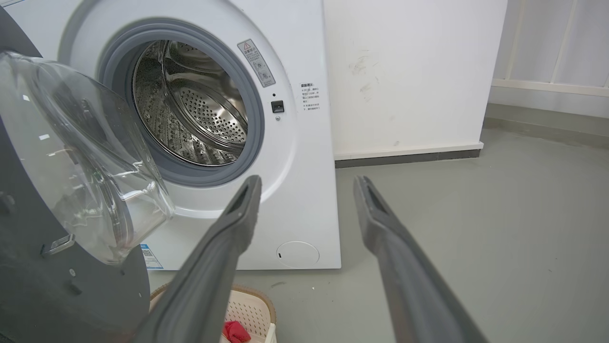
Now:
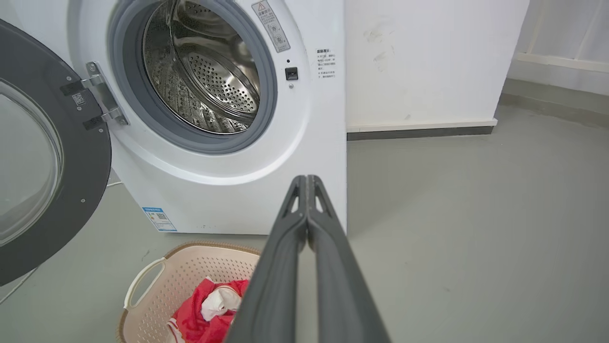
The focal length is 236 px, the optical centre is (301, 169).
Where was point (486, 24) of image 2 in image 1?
[463, 54]
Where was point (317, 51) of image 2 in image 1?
[301, 85]
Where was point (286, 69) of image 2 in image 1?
[272, 103]
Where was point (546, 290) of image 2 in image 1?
[550, 317]
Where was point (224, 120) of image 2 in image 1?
[215, 151]
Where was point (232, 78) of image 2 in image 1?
[223, 111]
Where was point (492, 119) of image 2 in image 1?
[478, 143]
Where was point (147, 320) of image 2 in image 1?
out of view
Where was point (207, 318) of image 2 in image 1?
out of view
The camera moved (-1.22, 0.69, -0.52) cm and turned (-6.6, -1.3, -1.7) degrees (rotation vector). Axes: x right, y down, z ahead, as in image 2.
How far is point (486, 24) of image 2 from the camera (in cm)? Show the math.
In image 1: (463, 54)
Lens distortion: too large to triangulate
Estimated depth ~ 81.8 cm
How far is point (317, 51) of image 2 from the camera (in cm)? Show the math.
In image 1: (301, 85)
Lens distortion: small
Without the rotation = (301, 85) rotated by (6.6, 1.3, 1.7) degrees = (310, 53)
Disparity in x = 310 - 317 = -7 px, too small to triangulate
Estimated depth ~ 39.0 cm
